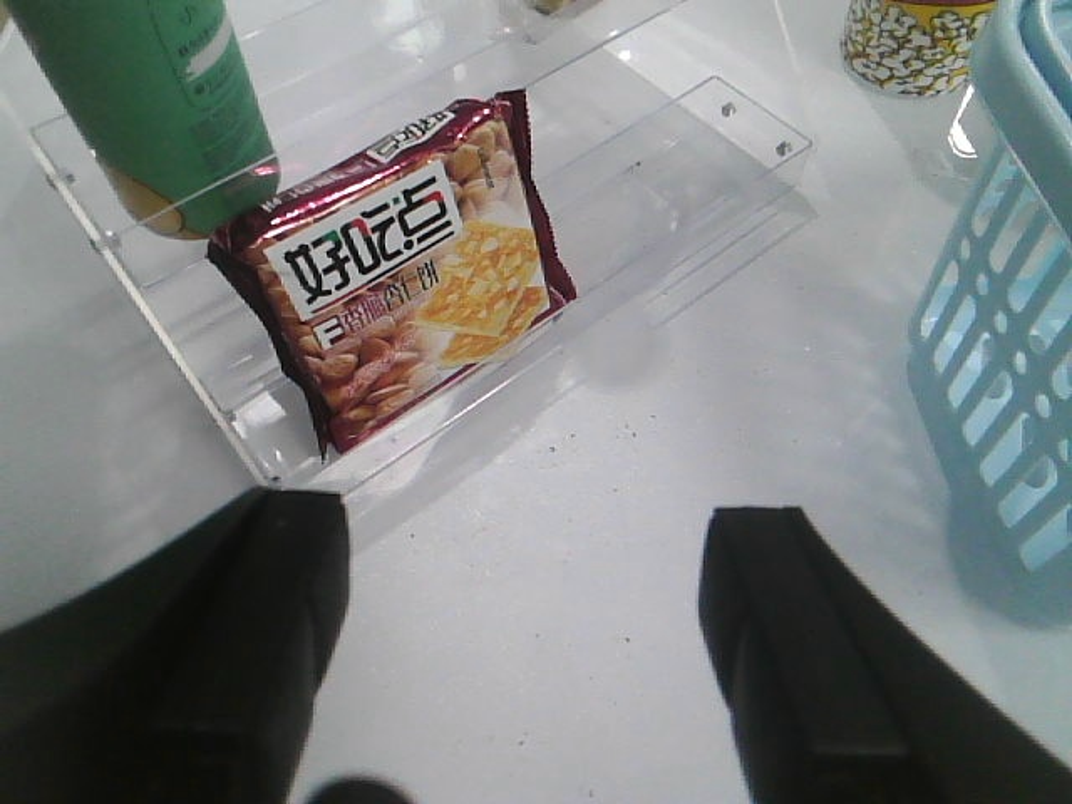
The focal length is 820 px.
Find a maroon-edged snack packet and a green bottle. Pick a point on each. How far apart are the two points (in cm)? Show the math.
Maroon-edged snack packet: pixel (396, 272), depth ≈ 34.2 cm
Green bottle: pixel (146, 74), depth ≈ 27.4 cm
Gap across the image ≈ 9.1 cm
Depth gap = 34.2 - 27.4 = 6.8 cm
Total distance = √(gap across the image² + depth gap²) = √(9.1² + 6.8²) = 11.4 cm
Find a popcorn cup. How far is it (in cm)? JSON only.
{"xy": [910, 49], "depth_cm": 50.7}
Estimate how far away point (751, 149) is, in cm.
51.1
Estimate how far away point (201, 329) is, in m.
0.438
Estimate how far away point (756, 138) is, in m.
0.516
